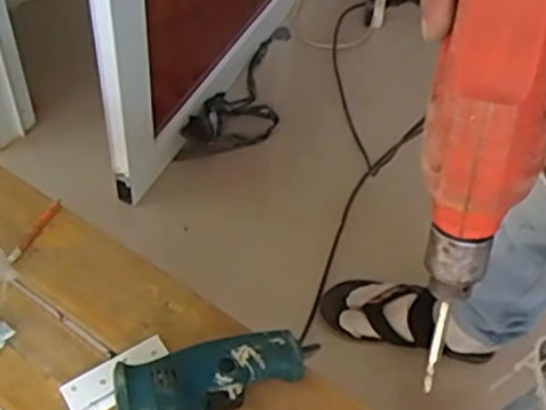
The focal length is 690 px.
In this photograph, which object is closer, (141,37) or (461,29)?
(461,29)

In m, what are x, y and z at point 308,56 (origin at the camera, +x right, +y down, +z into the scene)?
(0.082, -0.351, 1.648)

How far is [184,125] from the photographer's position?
133.4cm

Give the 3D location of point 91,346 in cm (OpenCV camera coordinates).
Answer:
(-17.5, 13.6, 65.5)

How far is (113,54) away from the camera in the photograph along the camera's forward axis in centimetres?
99.8

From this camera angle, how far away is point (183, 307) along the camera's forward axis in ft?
2.243

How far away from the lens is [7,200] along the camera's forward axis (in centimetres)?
74.4

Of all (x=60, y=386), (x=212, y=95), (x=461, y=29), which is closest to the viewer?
(x=461, y=29)

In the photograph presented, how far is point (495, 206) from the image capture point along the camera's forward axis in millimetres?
365

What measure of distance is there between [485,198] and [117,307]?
42.4 cm

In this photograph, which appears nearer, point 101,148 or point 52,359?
point 52,359

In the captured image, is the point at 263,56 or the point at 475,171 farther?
the point at 263,56

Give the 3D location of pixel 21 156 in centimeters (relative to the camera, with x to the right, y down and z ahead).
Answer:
(-51.0, -9.8, 135.9)

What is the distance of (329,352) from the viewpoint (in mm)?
1155

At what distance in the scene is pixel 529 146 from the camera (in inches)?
13.92

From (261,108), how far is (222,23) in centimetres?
19.4

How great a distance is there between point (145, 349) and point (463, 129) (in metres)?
0.406

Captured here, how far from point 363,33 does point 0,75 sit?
818 mm

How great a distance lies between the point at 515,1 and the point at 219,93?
1.135m

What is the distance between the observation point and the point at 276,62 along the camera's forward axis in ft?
5.239

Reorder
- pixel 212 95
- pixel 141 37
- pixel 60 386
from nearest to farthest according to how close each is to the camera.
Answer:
pixel 60 386
pixel 141 37
pixel 212 95

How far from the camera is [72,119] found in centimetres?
146.2

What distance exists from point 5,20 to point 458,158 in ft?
3.794
